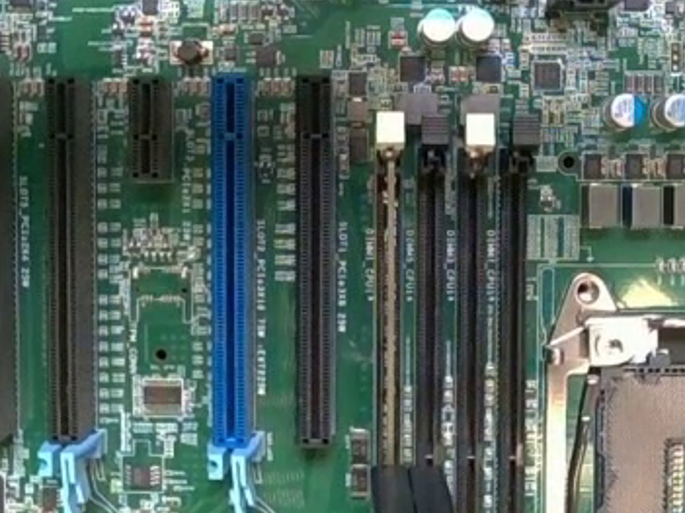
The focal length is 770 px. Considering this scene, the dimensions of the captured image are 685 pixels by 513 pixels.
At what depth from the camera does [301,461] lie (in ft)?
0.657

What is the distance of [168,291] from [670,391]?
129mm

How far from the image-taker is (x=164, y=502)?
0.202 m

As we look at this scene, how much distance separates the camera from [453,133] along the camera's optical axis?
0.622 feet

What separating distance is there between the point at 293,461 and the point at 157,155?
85 millimetres

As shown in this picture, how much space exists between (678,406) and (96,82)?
16.8 centimetres

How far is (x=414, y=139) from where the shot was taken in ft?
0.624

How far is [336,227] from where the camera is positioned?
194 mm

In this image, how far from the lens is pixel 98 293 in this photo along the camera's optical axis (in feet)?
0.649

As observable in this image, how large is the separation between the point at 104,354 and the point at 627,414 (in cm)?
13.3

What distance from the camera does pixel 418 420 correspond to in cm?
19.6

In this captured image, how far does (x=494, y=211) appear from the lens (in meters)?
0.191

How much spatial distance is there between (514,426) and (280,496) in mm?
62

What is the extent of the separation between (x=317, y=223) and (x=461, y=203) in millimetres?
36

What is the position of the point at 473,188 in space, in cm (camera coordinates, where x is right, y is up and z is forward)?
(3.2, 1.7, 19.0)

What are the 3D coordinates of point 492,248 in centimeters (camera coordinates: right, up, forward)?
(3.8, 0.2, 19.2)

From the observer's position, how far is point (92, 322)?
0.650ft

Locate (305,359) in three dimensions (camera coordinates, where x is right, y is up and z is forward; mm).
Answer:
(-9, -26, 195)
